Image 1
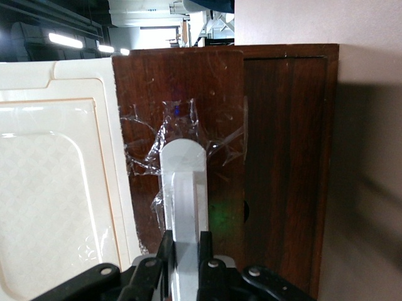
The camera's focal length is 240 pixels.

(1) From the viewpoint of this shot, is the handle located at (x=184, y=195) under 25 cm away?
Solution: yes
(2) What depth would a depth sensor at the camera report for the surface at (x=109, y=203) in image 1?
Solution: 27.4 cm
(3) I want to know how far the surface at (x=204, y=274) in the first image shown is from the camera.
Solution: 10.7 cm
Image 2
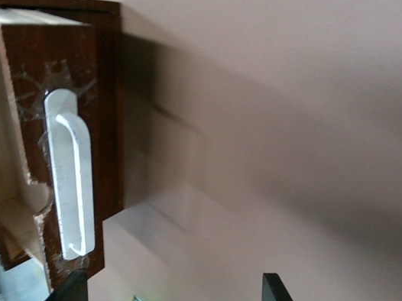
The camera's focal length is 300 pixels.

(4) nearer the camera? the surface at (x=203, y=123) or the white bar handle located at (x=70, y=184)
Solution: the white bar handle located at (x=70, y=184)
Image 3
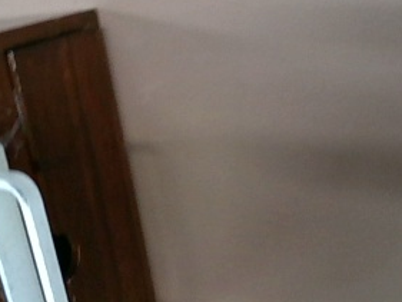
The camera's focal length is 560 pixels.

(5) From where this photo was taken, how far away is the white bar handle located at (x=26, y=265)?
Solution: 38.6 cm
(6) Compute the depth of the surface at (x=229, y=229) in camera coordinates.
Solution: 49.6 cm
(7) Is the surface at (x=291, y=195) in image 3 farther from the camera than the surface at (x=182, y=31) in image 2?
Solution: yes
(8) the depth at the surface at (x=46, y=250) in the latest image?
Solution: 36.9 cm
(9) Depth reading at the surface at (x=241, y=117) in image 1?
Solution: 15.3 cm
